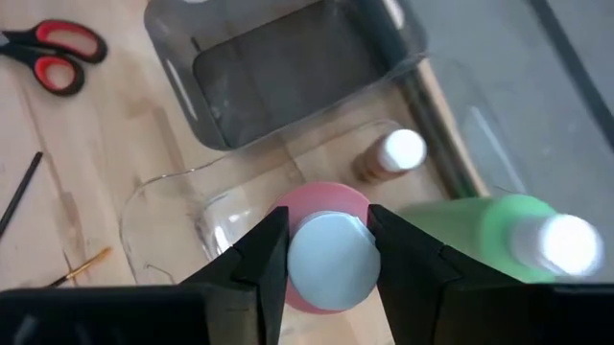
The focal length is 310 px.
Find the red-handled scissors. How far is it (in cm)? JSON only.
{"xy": [50, 53], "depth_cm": 30.9}
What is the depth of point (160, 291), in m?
0.034
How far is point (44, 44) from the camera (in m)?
0.308
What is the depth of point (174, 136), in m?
0.315
